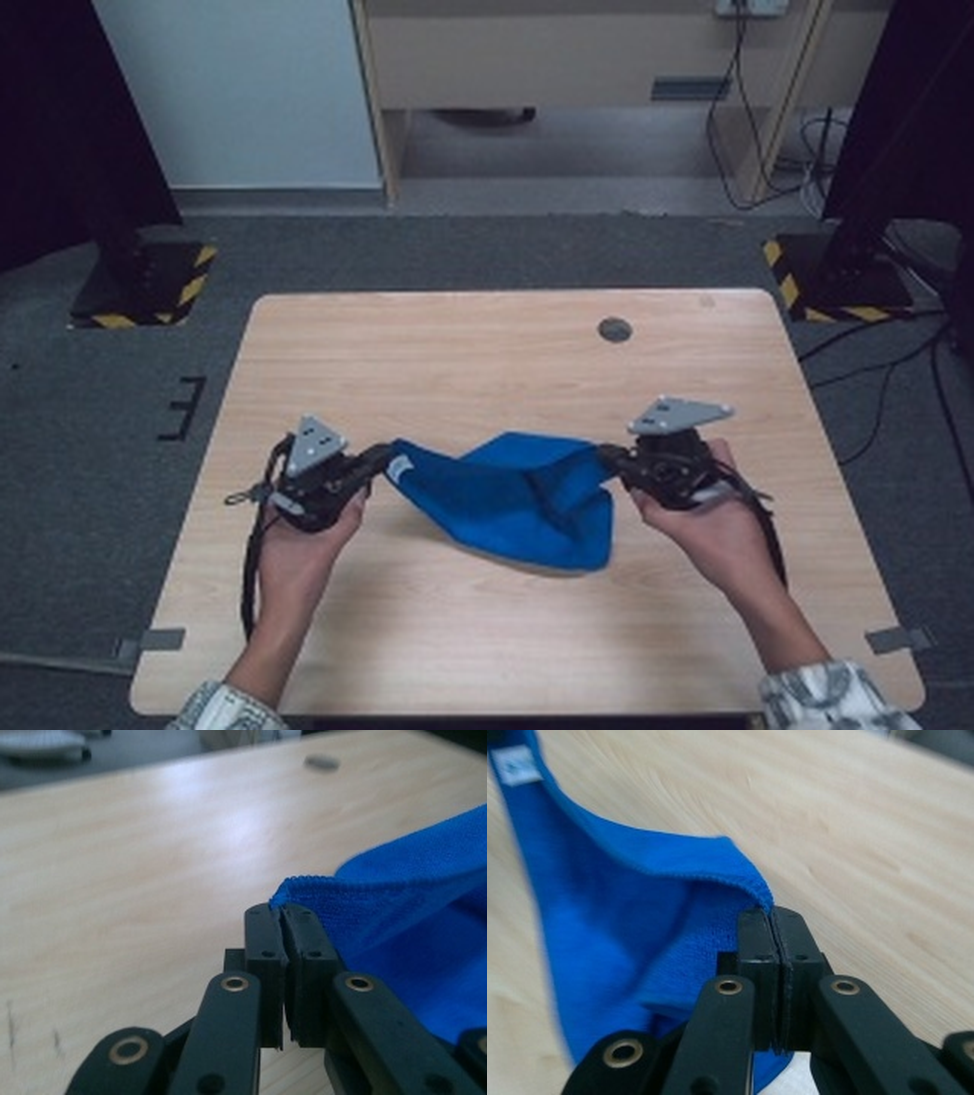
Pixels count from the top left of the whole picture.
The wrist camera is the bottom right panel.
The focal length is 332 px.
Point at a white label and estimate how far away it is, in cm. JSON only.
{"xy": [516, 766], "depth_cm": 20.5}
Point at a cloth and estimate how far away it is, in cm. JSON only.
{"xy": [621, 928], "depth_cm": 23.3}
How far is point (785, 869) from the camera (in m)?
0.279
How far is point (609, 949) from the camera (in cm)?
22.9
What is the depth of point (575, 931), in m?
0.235
